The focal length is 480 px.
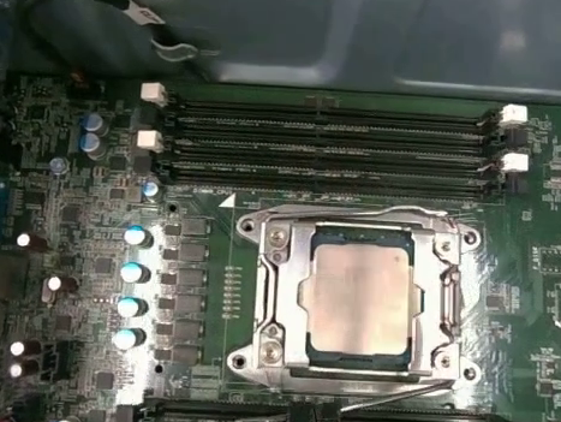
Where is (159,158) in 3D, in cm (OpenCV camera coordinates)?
(-4.9, -2.1, 19.4)

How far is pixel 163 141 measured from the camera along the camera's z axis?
0.193m

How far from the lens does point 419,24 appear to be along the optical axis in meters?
0.168

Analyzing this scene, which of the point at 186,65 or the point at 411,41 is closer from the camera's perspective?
the point at 411,41

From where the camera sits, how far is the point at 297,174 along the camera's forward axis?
203 mm

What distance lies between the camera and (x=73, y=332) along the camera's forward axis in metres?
0.190

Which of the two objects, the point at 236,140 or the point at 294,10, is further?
the point at 236,140

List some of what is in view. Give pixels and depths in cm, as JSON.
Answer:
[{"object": "cpu cover", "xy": [445, 297], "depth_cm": 19.0}, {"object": "thin locking lever", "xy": [403, 396], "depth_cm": 18.5}]

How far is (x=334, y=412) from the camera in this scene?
142 millimetres

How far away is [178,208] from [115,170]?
0.032 metres

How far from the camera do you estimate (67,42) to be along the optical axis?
7.34 inches

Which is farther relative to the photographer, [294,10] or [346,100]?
[346,100]

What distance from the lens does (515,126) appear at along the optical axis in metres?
0.196

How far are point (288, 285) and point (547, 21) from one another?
12.9 cm

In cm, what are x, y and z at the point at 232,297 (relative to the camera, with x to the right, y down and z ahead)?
(-2.0, 3.5, 19.3)

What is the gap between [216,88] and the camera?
0.694 ft

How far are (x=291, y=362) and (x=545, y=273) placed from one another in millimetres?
114

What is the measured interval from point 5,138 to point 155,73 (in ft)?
0.219
